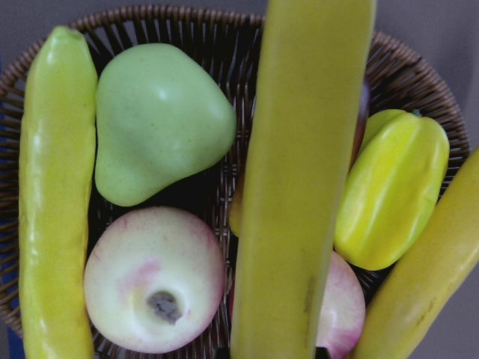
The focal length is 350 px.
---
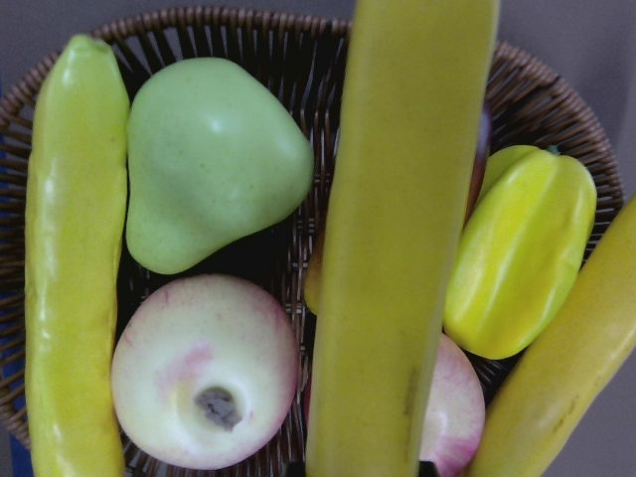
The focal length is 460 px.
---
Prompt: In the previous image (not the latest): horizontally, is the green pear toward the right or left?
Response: left

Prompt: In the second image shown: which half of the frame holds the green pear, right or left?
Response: left

